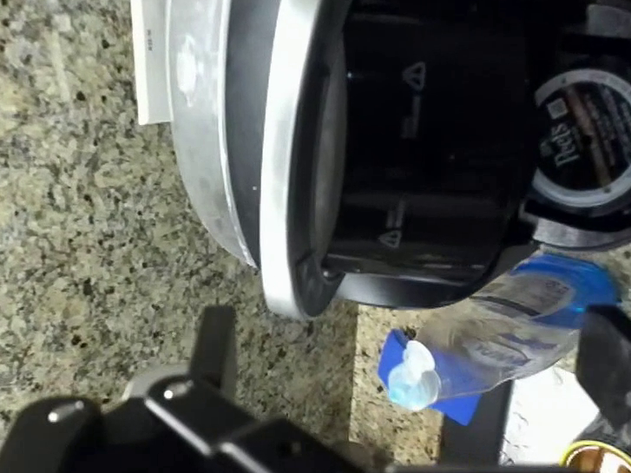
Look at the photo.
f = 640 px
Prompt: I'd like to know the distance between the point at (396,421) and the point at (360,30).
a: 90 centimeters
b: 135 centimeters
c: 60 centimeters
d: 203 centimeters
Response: c

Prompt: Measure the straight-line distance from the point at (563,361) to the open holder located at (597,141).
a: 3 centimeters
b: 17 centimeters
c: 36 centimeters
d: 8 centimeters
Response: c

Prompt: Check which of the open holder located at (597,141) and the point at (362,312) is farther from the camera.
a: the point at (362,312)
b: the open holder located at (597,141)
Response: a

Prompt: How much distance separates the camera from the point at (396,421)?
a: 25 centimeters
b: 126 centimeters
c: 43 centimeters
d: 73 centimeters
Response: d

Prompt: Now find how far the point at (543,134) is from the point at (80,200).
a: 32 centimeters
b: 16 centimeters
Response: a

